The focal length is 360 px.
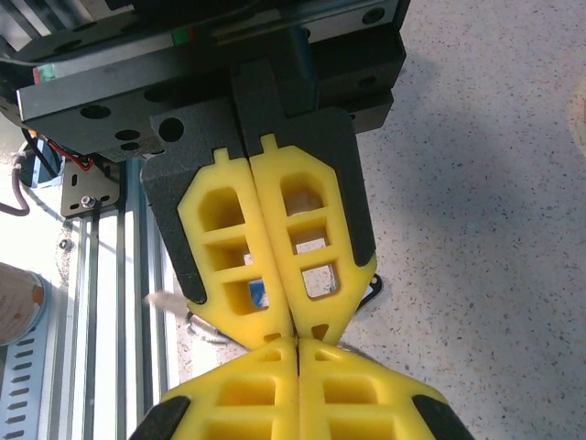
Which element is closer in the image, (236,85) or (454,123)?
(236,85)

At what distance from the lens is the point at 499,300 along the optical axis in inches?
11.51

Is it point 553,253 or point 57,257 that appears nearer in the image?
point 553,253

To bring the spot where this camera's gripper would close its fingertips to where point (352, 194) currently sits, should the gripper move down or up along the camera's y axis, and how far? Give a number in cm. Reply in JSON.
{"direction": "up", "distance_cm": 4.2}

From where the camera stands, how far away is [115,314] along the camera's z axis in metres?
0.336

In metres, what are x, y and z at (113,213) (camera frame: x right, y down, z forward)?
(-0.195, -0.011, 0.383)

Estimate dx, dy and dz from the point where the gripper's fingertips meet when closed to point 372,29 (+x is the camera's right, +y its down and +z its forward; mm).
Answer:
(21, -91, 11)

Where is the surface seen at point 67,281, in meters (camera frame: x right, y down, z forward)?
(-0.227, 0.058, 0.356)

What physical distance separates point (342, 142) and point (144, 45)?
54mm

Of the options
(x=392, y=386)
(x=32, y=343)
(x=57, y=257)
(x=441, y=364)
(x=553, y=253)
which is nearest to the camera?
(x=392, y=386)

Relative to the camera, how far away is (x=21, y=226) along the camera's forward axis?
394 mm

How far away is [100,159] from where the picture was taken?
1.311 ft

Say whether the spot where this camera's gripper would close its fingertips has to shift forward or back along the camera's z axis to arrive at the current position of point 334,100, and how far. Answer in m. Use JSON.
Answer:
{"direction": "forward", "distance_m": 0.025}

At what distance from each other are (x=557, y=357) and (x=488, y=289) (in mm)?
66

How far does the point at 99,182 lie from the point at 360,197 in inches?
14.97

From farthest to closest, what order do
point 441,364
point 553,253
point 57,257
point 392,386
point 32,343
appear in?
point 57,257 → point 32,343 → point 553,253 → point 441,364 → point 392,386

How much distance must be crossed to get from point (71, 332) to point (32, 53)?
31.4 centimetres

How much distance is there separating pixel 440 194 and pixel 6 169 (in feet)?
1.652

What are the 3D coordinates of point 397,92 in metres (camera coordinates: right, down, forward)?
(0.114, -0.146, 0.395)

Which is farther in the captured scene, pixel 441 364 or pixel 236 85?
pixel 441 364

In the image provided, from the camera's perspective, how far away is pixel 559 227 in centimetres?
30.9

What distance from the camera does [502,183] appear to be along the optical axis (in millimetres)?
333

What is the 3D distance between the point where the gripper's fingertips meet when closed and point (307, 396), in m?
0.030

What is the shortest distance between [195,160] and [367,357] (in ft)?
0.824

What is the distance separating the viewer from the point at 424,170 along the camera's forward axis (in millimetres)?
351

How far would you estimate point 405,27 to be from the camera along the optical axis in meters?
0.434

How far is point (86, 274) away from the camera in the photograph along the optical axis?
0.356 metres
